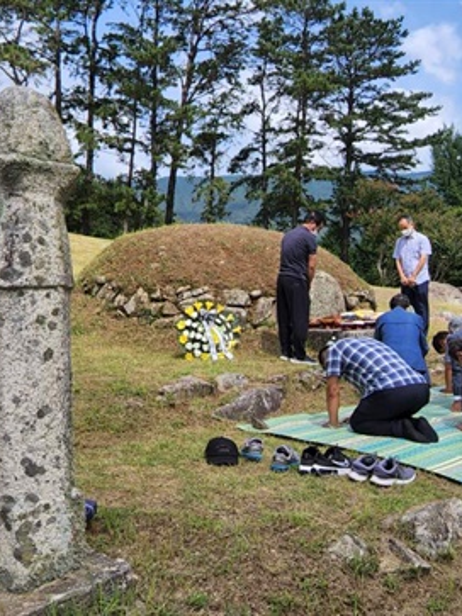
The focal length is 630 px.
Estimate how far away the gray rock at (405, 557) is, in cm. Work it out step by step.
Opposite edges: (379, 566), (431, 566)
Actual size ≈ 29.8 cm
Apparent size = 431 - 379 = 52 px
Depth = focal length · actual size / apparent size = 630 · 29.8 / 52 = 361.0 cm
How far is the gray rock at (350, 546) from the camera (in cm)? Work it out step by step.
Opposite edges: (326, 549), (368, 549)
Actual size ≈ 23.5 cm
Apparent size = 368 - 326 = 42 px
Depth = focal length · actual size / apparent size = 630 · 23.5 / 42 = 352.5 cm
